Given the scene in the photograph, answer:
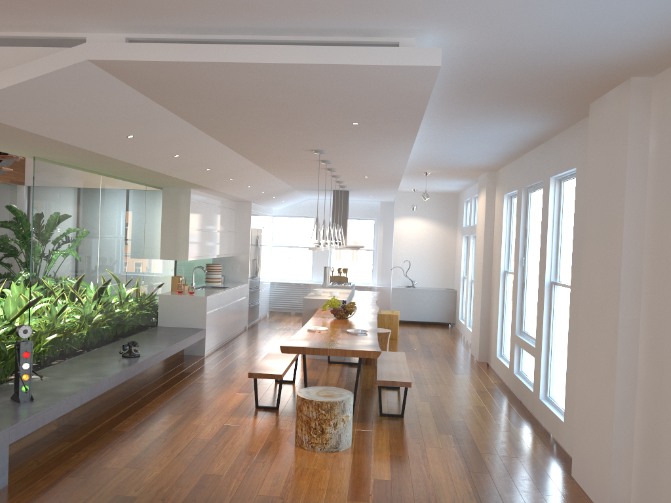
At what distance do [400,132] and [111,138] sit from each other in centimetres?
222

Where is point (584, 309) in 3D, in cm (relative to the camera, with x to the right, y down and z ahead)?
(177, 41, 413)

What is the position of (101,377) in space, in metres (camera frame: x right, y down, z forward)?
(-2.03, 1.10, 5.06)

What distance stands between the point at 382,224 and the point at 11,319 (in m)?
8.50

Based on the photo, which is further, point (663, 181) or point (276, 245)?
point (276, 245)

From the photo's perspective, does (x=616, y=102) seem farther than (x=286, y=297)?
No

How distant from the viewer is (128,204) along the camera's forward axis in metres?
6.89

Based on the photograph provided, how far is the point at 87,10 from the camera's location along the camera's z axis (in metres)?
2.79

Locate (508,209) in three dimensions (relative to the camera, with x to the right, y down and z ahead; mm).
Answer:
(2255, -552, 7591)

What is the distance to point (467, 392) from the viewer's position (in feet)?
21.4

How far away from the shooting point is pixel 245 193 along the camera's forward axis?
9.09 m

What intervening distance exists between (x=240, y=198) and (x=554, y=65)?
264 inches

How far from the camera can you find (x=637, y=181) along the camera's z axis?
351 centimetres

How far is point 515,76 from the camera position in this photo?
360 centimetres

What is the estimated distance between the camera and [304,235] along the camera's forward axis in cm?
1305

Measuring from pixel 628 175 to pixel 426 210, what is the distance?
865cm

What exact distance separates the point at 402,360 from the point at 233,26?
422 centimetres

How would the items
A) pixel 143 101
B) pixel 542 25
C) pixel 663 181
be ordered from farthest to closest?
1. pixel 143 101
2. pixel 663 181
3. pixel 542 25

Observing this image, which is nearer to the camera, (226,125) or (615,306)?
(615,306)

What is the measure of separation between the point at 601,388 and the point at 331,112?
255 cm

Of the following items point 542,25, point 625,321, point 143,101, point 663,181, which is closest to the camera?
point 542,25

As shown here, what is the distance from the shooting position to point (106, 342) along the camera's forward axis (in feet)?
21.3

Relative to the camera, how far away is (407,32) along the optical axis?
2.91 metres
